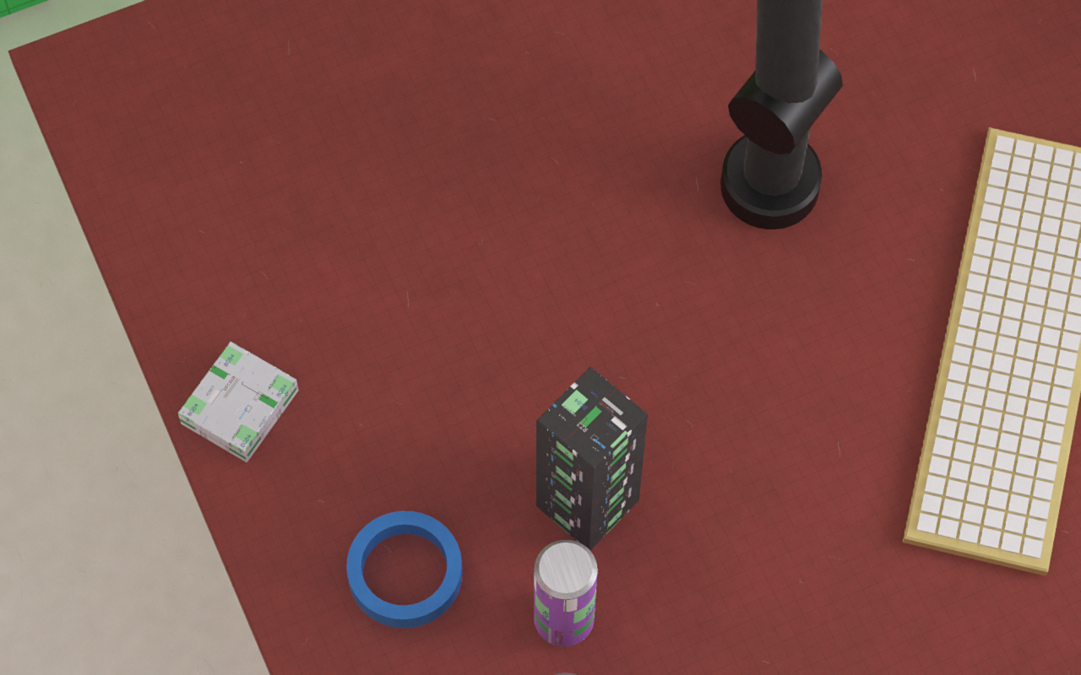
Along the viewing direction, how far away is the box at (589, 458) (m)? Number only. 2.18
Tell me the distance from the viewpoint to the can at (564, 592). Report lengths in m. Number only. 2.20
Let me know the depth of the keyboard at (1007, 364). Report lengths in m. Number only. 2.42
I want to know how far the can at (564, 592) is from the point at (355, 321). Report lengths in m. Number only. 0.39
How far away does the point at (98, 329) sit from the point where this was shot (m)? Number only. 3.31
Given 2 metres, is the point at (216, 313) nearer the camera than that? nope
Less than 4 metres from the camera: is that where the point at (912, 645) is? yep
